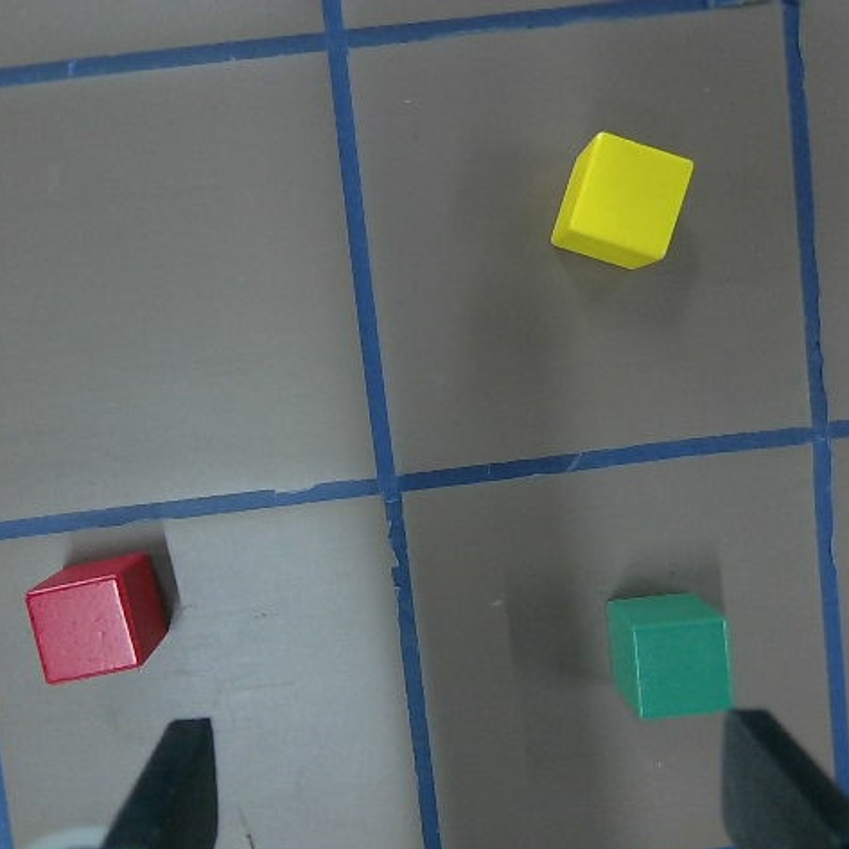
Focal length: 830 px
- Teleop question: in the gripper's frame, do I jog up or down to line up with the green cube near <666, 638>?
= down
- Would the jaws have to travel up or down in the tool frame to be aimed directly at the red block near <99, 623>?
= down
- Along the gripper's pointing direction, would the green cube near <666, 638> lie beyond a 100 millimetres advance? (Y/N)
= Y
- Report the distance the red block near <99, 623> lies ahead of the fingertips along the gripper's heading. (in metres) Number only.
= 0.240
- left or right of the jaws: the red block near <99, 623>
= left
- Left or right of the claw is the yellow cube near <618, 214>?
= right
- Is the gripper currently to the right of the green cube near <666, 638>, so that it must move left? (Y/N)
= N
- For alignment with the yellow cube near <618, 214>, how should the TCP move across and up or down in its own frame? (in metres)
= right by 0.091 / up by 0.135
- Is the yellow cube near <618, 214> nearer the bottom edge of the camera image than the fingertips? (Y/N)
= N
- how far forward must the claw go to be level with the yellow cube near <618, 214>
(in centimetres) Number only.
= 25.7
